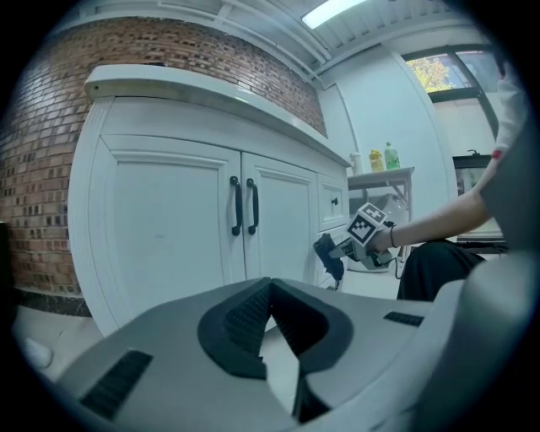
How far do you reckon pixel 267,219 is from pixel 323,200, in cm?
about 29cm

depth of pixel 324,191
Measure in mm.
about 493mm

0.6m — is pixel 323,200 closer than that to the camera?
yes

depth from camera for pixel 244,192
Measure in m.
about 0.28m

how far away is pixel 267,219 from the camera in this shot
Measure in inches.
about 13in

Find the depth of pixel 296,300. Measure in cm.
about 7cm

